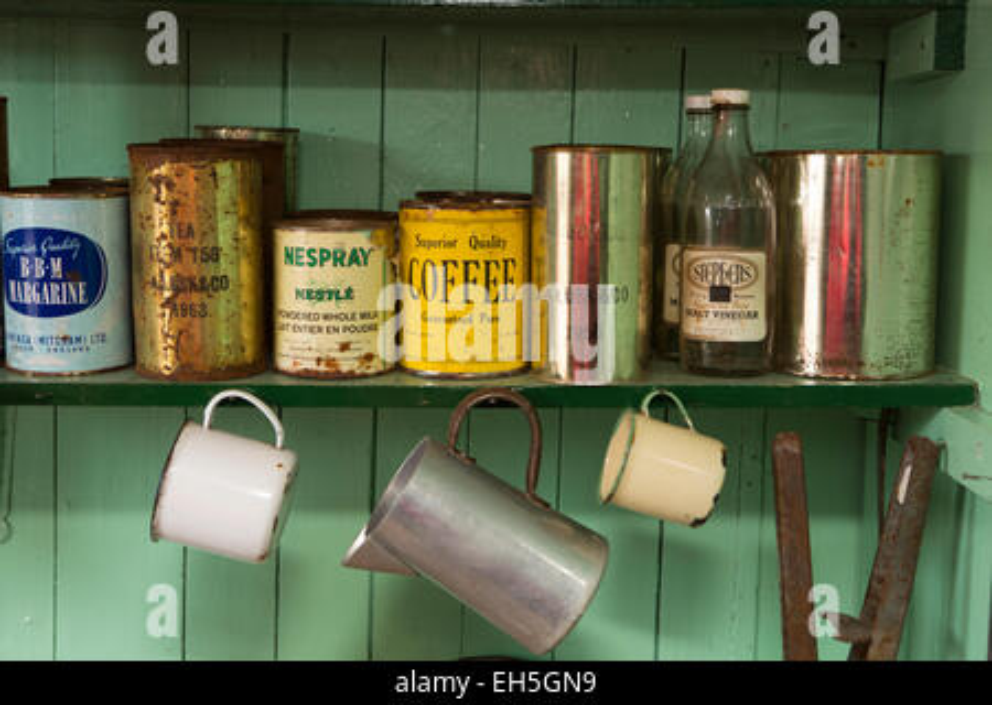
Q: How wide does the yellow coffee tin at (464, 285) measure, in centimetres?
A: 11.0 centimetres.
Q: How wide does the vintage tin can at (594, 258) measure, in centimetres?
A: 10.6 centimetres.
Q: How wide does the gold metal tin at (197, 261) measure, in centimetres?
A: 11.5 centimetres.
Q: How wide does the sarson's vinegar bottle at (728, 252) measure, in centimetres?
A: 8.0 centimetres.
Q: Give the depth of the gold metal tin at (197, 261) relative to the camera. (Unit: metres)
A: 1.594 metres.
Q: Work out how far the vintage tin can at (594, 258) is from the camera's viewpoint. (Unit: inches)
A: 63.2 inches.
